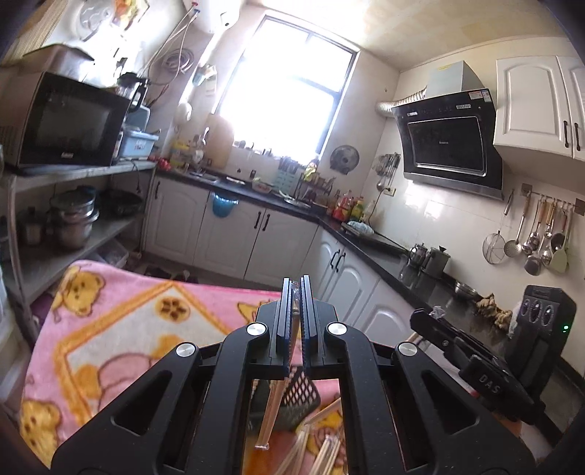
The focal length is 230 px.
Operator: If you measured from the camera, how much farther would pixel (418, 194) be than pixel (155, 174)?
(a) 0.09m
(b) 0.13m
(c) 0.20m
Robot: (c) 0.20m
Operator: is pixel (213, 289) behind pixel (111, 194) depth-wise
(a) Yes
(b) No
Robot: (b) No
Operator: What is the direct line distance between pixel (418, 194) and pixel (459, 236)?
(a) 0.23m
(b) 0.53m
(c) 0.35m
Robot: (b) 0.53m
